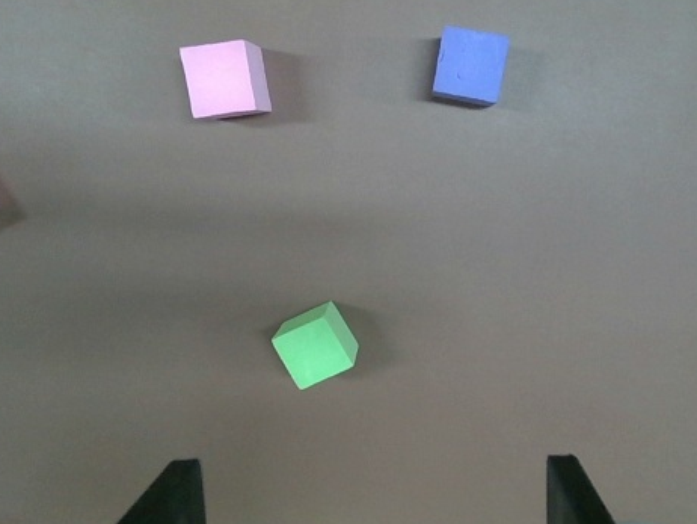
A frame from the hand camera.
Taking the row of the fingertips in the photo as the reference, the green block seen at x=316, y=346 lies above it.
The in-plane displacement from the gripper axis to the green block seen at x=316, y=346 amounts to 82 millimetres left and 78 millimetres down.
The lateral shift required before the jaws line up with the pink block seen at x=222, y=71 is 157 millimetres left.
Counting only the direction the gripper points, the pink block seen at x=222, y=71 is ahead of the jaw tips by 378 millimetres.
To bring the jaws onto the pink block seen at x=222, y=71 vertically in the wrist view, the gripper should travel 177 millimetres up.
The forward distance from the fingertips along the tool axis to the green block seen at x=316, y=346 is 396 millimetres.
